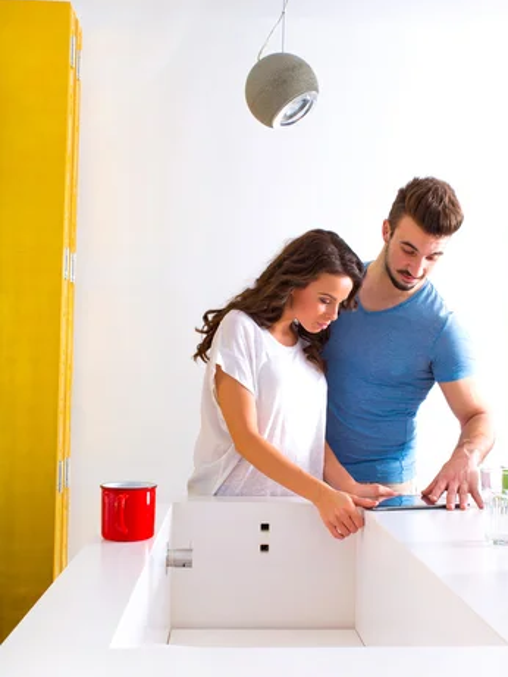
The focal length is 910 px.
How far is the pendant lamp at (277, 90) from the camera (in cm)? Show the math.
Endpoints: (281, 52), (281, 127)
True span ≈ 19.2 cm
Span in pixels = 127 − 52 = 75 px
Depth = focal length × true span / span in pixels = 910 × 19.2 / 75 = 233.0 cm
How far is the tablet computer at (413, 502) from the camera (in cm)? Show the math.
Endpoints: (372, 509), (445, 507)
True span ≈ 17.5 cm
Span in pixels = √((445 − 372)² + (509 − 507)²) = 73 px
Depth = focal length × true span / span in pixels = 910 × 17.5 / 73 = 218.2 cm
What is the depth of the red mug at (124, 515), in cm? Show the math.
Endpoints: (128, 482), (128, 542)
True span ≈ 9.7 cm
Span in pixels = 542 − 482 = 60 px
Depth = focal length × true span / span in pixels = 910 × 9.7 / 60 = 147.1 cm
